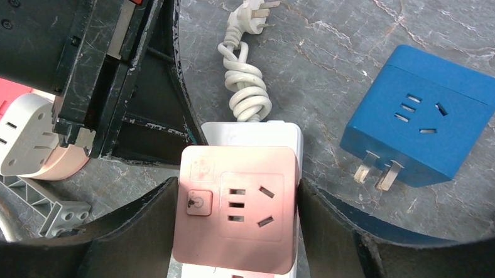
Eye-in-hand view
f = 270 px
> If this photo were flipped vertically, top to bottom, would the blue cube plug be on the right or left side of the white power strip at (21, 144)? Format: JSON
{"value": "right"}
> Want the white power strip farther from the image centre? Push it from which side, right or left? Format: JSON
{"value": "right"}
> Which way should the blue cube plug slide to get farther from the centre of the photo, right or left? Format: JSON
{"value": "right"}
